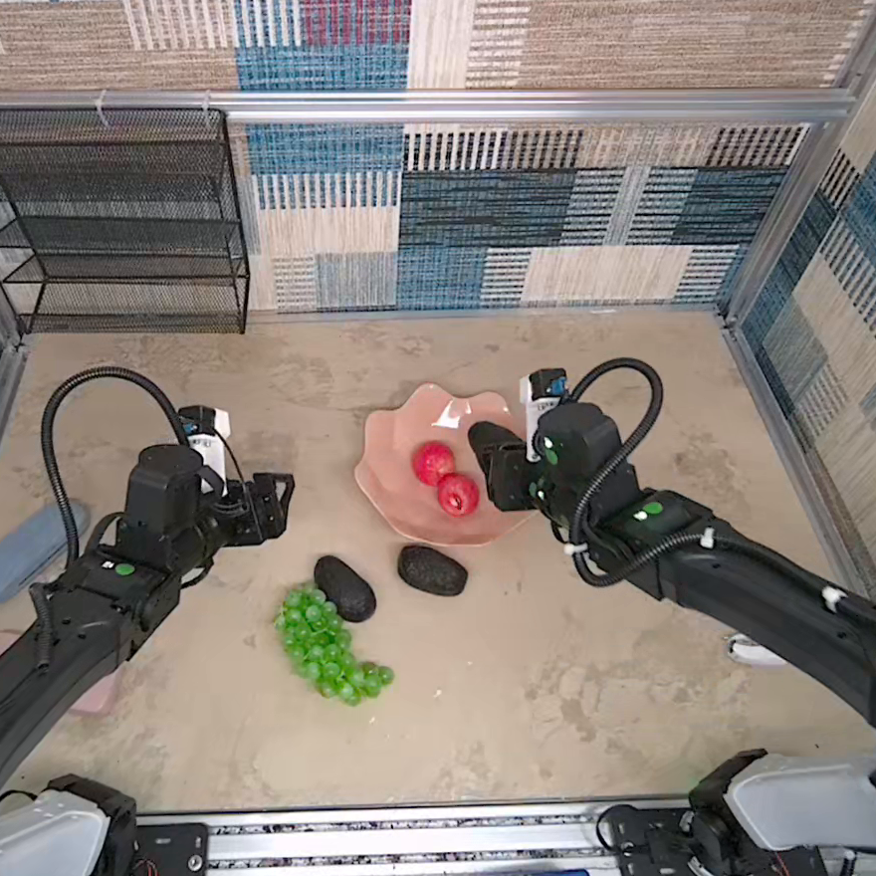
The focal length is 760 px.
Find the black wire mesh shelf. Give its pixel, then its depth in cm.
(76, 216), 111.7 cm
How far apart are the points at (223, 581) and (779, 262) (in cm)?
95.3
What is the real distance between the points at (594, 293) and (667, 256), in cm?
12.3
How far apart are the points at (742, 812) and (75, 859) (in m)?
0.554
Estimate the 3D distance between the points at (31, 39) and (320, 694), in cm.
82.9
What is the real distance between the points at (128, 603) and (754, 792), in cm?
53.2
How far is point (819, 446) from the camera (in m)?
1.071
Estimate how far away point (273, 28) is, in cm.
90.3
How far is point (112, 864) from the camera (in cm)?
66.0
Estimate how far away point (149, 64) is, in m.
0.935
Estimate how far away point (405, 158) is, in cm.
105.8
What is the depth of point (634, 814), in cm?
77.0
